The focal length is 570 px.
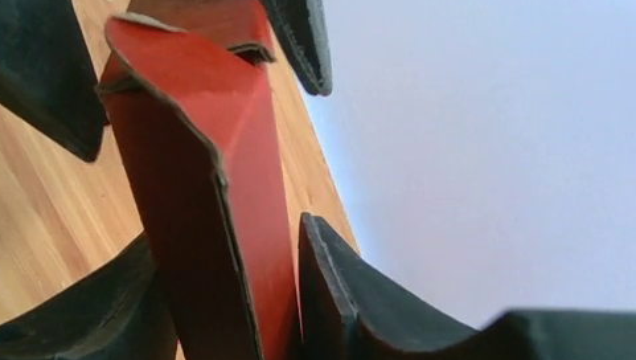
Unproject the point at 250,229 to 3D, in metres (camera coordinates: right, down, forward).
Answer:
(-0.011, 0.008, 0.089)

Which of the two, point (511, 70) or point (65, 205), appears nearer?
point (65, 205)

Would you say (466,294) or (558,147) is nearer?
(558,147)

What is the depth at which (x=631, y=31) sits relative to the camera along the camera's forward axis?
0.63 meters

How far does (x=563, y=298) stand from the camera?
0.79 meters

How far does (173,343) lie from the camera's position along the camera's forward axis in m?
0.13

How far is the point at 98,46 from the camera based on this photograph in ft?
1.20

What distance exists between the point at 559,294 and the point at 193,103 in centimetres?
80.1

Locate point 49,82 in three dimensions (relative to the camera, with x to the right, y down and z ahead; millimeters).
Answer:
(-56, -20, 112)

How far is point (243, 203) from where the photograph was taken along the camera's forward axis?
0.09 metres

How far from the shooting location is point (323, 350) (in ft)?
0.33

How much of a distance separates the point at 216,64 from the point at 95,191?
0.28m

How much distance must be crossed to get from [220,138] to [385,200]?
0.71 meters

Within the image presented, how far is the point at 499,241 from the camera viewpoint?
30.45 inches

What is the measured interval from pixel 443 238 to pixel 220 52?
73.1cm

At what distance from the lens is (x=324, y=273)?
102 mm

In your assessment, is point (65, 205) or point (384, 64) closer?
point (65, 205)

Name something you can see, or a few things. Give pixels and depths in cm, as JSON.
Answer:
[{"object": "paper box", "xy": [193, 136], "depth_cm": 7.6}]
